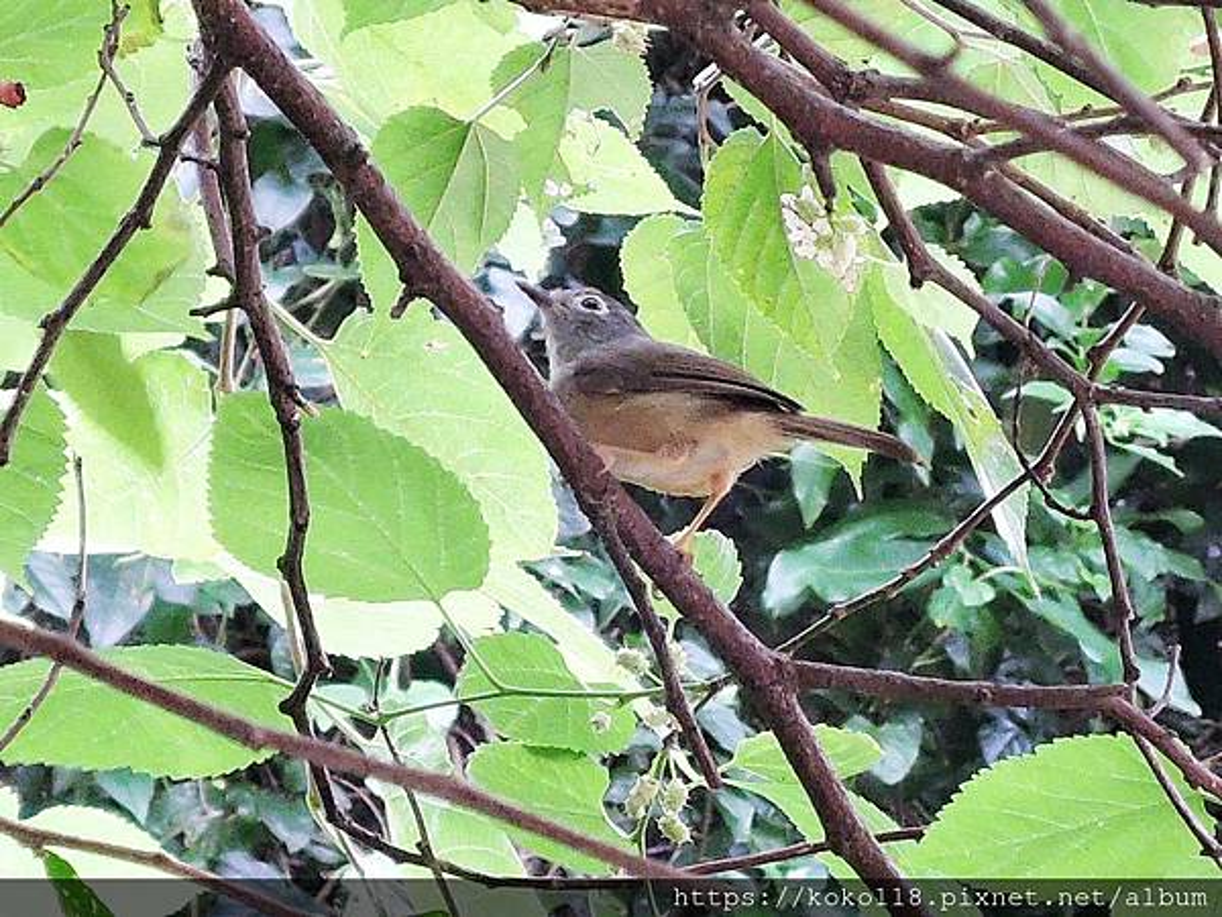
Would you say the bird is wider than 10 cm? -> No
For this image, determine the depth of the bird. Answer in cm. Just the number. -> 72.7
